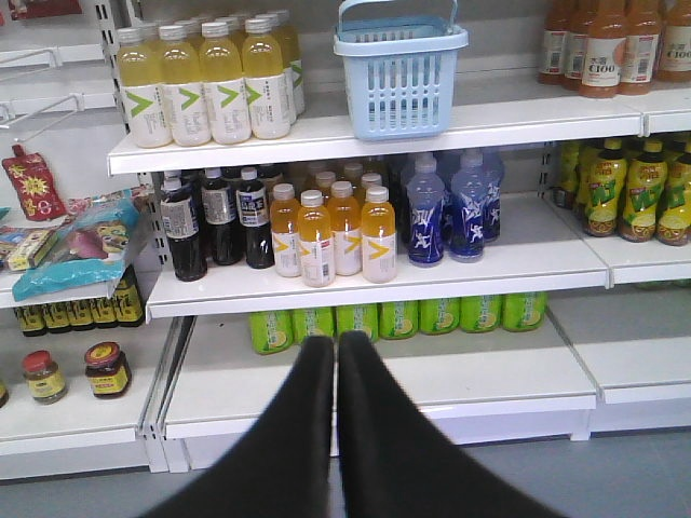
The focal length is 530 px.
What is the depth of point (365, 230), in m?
0.98
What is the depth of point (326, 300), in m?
1.02
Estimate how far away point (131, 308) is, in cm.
136.3
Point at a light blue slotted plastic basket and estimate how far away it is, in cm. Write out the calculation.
Pixel: (400, 59)
Endpoints: (344, 70), (455, 70)
Size in the image = 455 - 344 = 111 px
Real size: about 16.4 cm
Depth = focal length * real size / size in the image = 530 * 16.4 / 111 = 78.3 cm
